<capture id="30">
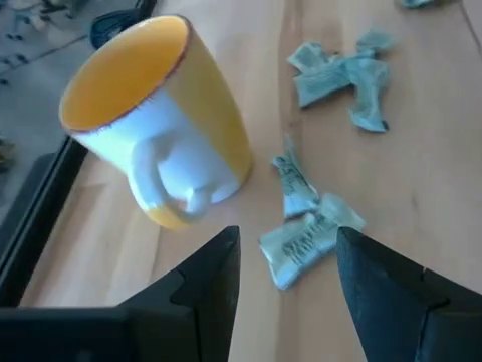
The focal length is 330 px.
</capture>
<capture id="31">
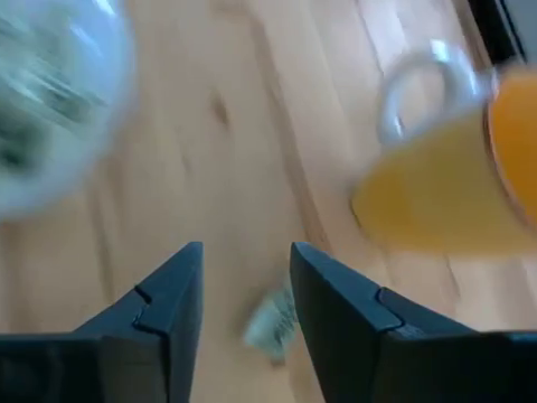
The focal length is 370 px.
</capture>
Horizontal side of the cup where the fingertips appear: left
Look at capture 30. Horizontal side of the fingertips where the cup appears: left
